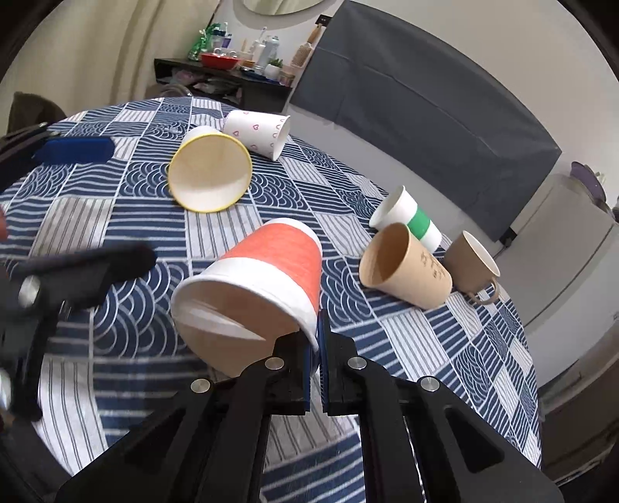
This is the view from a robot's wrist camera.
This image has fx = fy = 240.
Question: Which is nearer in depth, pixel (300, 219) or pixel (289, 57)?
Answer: Pixel (300, 219).

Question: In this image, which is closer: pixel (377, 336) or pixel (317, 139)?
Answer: Pixel (377, 336).

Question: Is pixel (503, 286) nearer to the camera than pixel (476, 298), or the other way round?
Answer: Pixel (476, 298).

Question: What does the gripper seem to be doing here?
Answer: Picking up or moving a cup

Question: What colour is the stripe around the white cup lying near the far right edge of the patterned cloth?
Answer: The stripe is green.

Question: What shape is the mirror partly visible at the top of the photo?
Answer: It looks rounded, though only its lower edge is in view.

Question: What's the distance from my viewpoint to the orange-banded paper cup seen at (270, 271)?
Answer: 9.6 centimetres.

